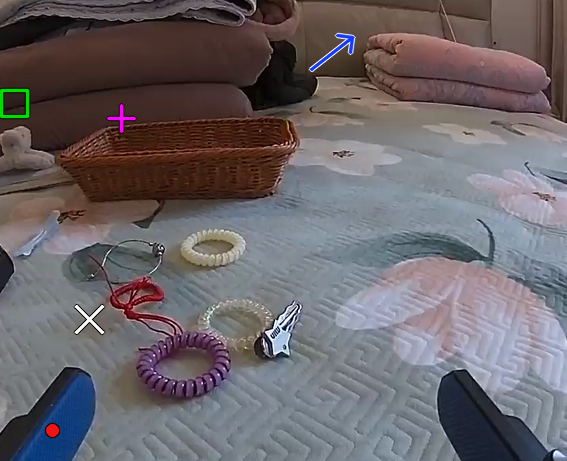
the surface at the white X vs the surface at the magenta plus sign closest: the surface at the white X
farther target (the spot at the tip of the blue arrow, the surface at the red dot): the spot at the tip of the blue arrow
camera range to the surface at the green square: 66.3cm
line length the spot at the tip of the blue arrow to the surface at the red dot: 183.1cm
